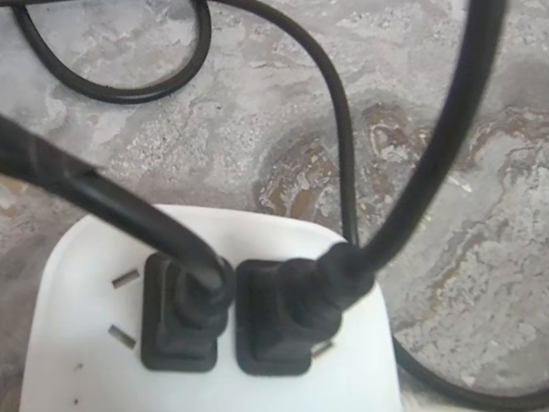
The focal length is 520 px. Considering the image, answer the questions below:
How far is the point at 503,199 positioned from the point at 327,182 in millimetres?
76

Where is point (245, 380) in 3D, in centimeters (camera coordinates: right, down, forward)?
(-0.8, 3.9, 12.6)

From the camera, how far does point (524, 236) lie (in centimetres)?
22.2

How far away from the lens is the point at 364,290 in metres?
0.107

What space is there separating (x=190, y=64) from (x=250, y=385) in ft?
0.365

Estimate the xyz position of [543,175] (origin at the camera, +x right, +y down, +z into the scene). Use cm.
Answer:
(10.8, -1.3, 23.7)

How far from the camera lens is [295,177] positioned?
0.192 meters

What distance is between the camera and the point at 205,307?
0.359 feet

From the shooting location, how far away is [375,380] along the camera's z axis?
0.141m

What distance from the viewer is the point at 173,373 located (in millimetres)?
121

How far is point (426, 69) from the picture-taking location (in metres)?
0.235

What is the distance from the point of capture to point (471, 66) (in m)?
0.077

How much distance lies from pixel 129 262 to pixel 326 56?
12.6 cm

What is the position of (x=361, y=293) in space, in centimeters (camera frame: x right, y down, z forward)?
(1.6, 1.6, 10.8)

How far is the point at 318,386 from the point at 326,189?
7.8 cm

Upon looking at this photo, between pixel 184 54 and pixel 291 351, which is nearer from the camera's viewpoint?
pixel 291 351

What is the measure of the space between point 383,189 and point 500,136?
0.065 m

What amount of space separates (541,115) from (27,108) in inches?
8.49

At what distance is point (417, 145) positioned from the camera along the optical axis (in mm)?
218

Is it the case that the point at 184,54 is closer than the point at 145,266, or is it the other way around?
the point at 145,266
